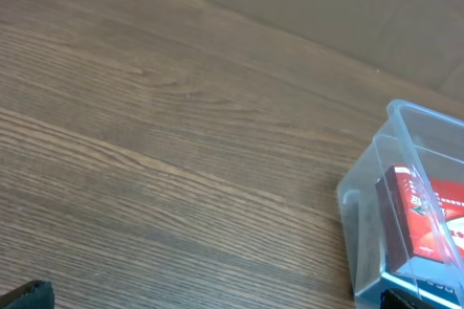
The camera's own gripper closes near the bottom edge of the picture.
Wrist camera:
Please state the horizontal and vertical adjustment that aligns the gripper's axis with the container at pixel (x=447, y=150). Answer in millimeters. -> Right: 210 millimeters, down: 37 millimeters
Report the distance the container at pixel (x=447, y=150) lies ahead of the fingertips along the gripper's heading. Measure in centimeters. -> About 21.6 centimeters
